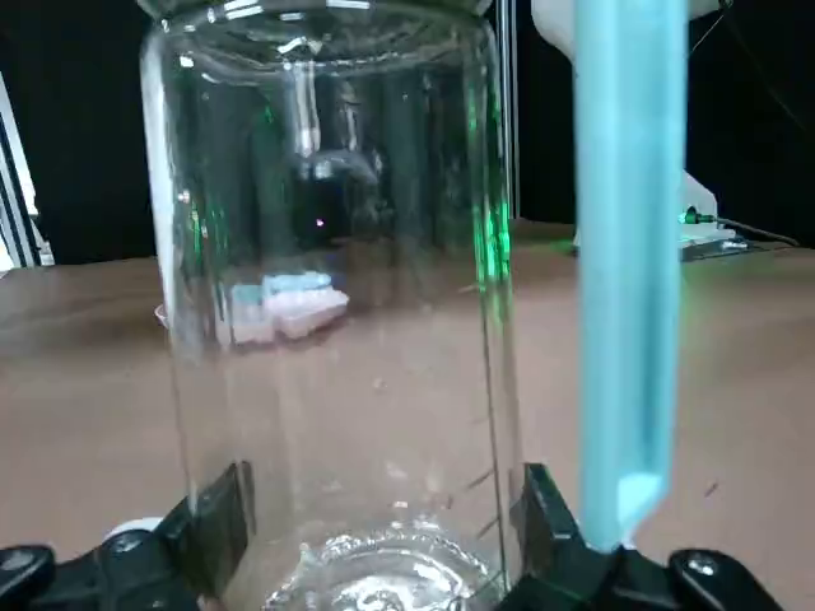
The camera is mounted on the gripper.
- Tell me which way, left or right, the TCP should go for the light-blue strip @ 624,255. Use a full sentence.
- The lateral correction needed for the light-blue strip @ 624,255 is to the right.
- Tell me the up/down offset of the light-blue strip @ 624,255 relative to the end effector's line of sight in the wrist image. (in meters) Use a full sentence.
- In end-effector coordinates, the vertical delta from the gripper's pointing axis to the light-blue strip @ 624,255 is 0.069 m up.
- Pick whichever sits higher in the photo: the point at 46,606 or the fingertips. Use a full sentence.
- In the photo, the fingertips appear higher than the point at 46,606.
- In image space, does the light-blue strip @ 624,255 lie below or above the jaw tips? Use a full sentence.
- In the photo, the light-blue strip @ 624,255 is above the jaw tips.
